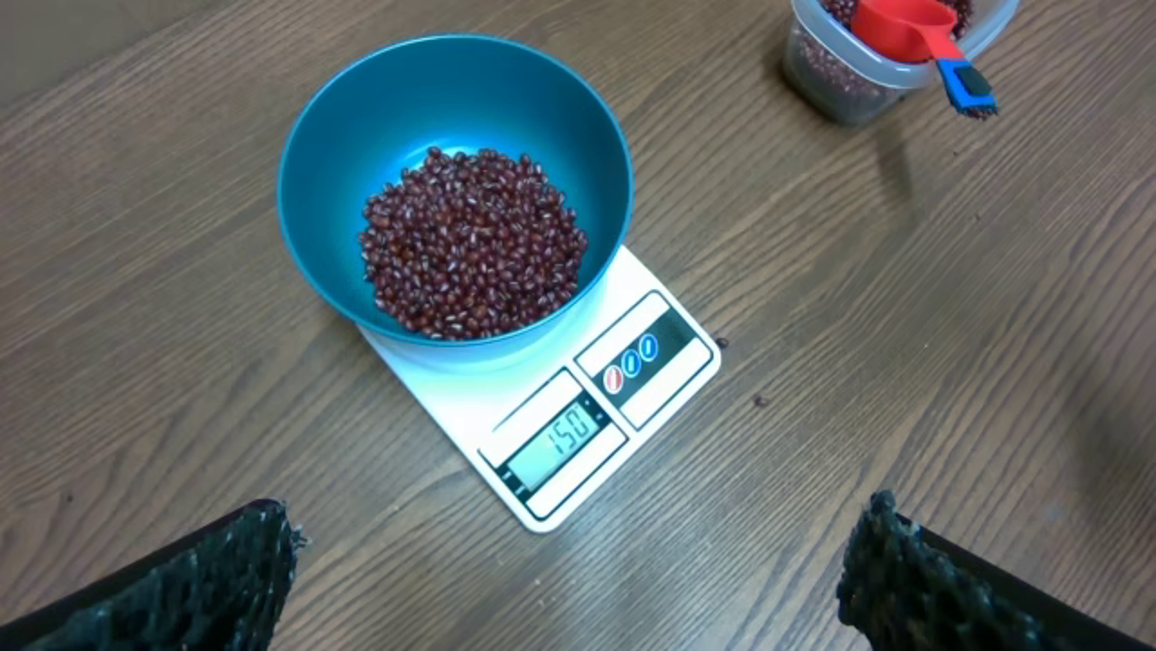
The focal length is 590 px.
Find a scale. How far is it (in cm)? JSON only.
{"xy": [548, 404], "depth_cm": 32.9}
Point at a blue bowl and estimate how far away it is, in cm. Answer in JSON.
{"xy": [456, 91], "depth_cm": 32.6}
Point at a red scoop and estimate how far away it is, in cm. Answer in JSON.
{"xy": [905, 28], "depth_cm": 37.7}
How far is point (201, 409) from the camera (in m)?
0.33
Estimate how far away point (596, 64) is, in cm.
43.2
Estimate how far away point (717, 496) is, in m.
0.34
